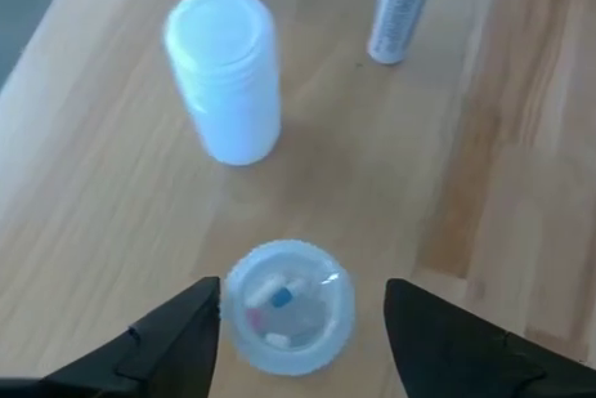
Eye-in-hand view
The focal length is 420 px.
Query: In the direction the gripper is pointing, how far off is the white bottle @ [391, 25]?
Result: 85 mm
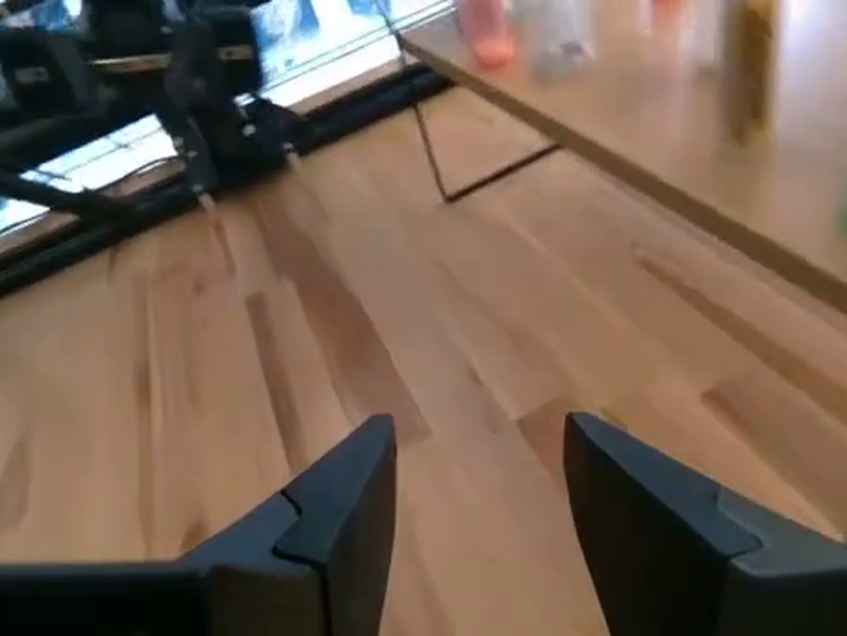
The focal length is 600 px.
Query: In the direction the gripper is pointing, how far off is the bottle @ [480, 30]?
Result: 290 mm
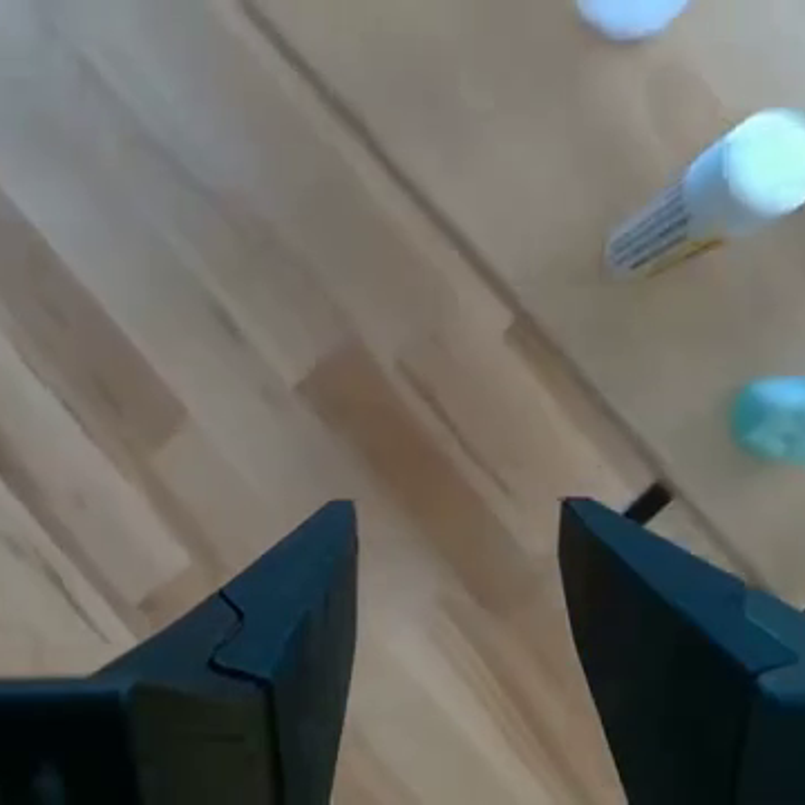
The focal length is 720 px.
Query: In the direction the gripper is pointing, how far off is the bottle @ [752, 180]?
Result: 37 mm
